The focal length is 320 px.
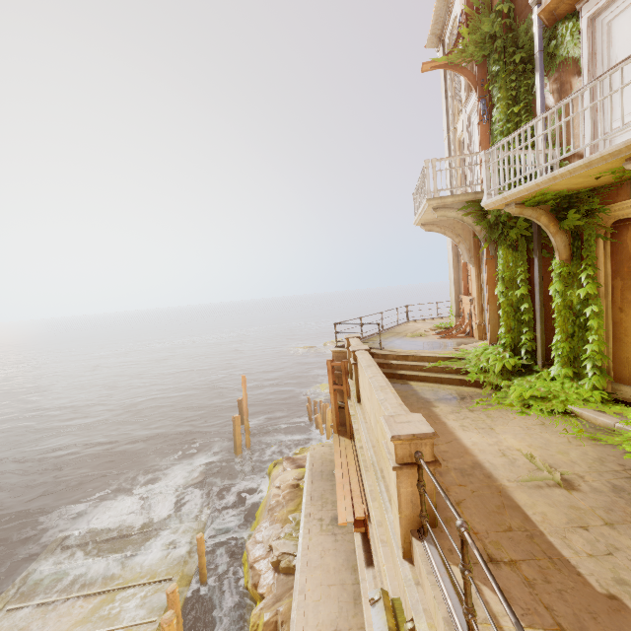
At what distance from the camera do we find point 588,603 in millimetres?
2764

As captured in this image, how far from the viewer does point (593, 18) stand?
621 centimetres

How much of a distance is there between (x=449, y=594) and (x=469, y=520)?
1.14m

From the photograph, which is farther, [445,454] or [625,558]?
[445,454]

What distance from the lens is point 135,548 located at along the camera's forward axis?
13805 millimetres

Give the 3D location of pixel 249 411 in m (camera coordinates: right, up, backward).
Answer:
(-6.50, -9.53, -31.27)

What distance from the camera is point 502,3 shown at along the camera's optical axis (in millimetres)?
8133

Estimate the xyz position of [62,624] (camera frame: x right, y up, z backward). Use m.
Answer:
(-8.47, -10.36, -10.57)

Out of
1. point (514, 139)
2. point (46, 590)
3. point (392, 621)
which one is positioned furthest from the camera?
point (46, 590)

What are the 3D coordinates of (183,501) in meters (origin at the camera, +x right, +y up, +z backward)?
(-7.27, -10.26, -17.42)

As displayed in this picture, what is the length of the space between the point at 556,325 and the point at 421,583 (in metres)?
6.48

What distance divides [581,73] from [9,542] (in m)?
28.6

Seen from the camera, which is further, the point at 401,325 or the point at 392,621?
the point at 401,325

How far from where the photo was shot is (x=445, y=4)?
39.8 feet

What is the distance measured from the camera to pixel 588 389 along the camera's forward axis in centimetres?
662

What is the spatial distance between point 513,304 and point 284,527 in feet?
36.4

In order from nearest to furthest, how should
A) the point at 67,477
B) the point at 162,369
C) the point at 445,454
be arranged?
the point at 445,454 → the point at 67,477 → the point at 162,369

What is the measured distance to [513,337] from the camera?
860 cm

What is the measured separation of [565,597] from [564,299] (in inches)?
241

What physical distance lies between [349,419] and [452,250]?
28.0 feet

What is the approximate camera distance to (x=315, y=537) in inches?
379

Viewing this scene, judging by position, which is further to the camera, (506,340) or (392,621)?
(506,340)

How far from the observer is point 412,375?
9422 millimetres
